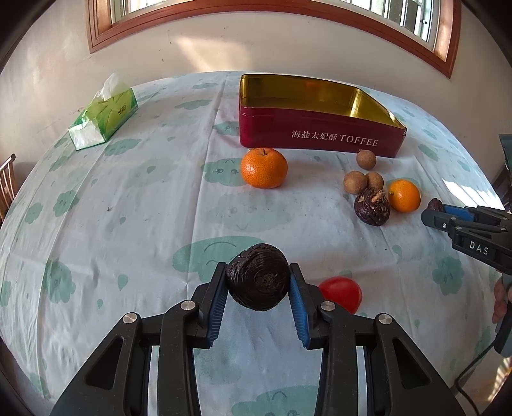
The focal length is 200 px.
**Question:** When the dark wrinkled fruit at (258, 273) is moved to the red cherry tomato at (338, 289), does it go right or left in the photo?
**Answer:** Right

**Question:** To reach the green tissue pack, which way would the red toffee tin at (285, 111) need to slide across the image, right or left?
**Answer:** Left

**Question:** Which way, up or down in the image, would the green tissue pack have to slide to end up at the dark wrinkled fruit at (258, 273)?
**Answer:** Down

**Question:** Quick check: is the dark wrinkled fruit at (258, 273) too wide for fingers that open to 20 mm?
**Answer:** Yep

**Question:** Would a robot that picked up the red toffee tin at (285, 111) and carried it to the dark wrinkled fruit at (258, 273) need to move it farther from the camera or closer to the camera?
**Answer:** Closer

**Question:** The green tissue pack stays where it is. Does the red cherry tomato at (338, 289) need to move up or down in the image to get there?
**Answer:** Up

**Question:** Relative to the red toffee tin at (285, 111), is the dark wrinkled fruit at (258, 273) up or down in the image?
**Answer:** Down

